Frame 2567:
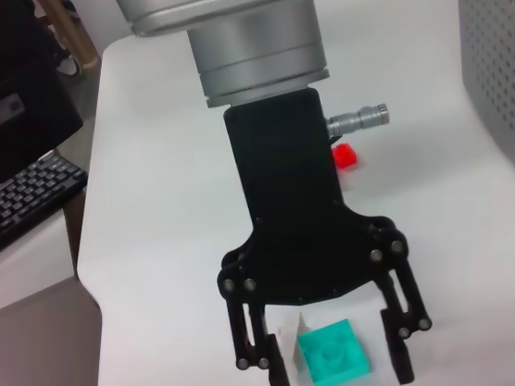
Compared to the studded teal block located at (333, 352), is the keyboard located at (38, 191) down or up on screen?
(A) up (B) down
A
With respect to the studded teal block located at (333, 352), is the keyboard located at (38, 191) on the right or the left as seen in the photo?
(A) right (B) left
B
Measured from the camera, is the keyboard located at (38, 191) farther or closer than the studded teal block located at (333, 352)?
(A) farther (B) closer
A
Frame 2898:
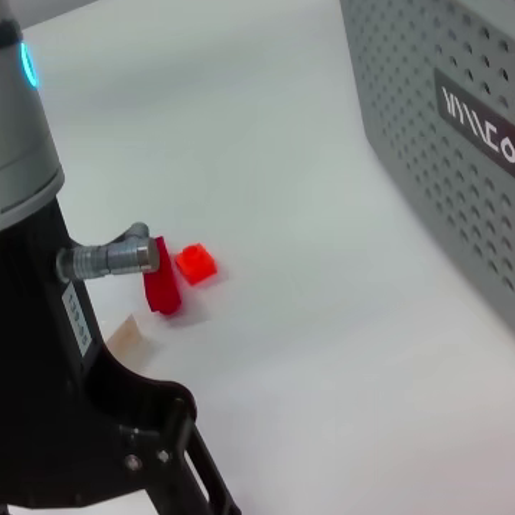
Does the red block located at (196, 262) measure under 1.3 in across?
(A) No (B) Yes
B
